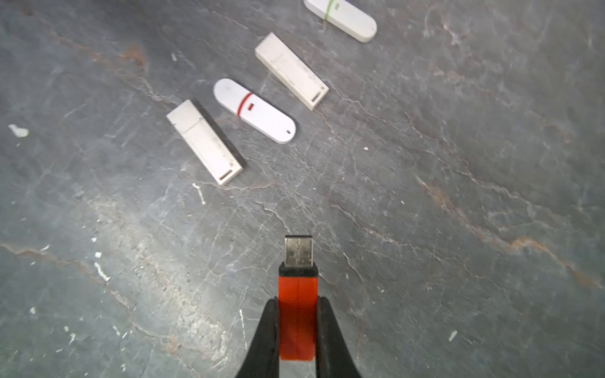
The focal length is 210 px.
What's the camera's distance to the white rectangular usb drive @ (186, 118)? Answer: Around 0.14 m
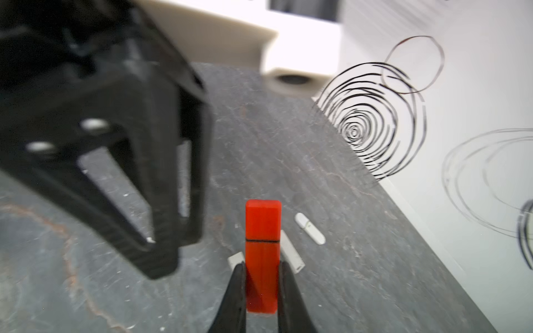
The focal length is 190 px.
What's the camera's distance to the red USB drive? Answer: Around 0.09 m
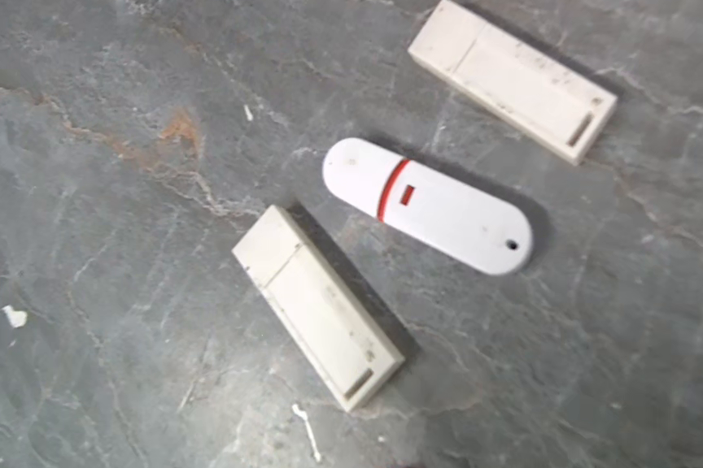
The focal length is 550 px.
What's the camera's distance to the white rectangular usb drive @ (325, 319)? Answer: Around 0.14 m
